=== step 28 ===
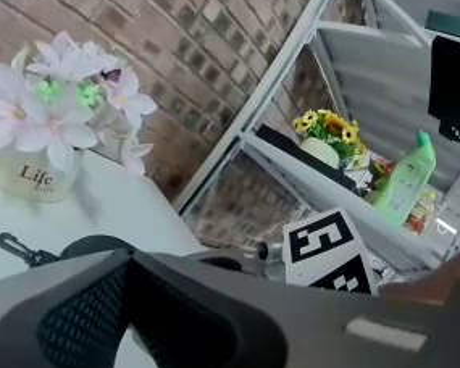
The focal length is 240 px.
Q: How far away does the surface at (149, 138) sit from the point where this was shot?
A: 23.1 in, roughly.
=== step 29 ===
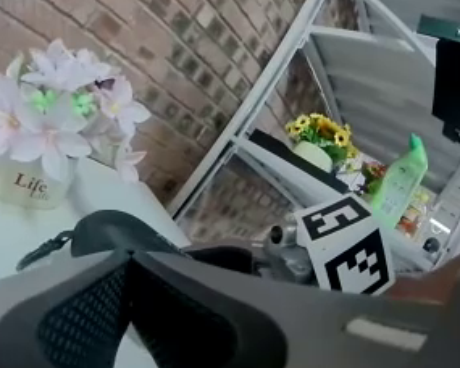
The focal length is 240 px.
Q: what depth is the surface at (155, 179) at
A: Roughly 26.9 in from the viewpoint.
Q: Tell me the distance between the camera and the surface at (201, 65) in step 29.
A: Depth: 22.9 in.
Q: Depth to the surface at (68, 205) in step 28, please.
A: The surface at (68, 205) in step 28 sits about 10.8 in away.
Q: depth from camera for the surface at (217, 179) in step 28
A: I'd say 33.9 in.
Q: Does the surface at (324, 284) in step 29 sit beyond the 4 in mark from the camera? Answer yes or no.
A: Yes.
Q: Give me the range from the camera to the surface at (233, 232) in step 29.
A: 46.3 in, roughly.
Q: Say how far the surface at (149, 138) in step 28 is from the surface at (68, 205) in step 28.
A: Roughly 13.6 in.
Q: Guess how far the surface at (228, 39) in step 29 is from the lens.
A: Looks like 23.5 in.
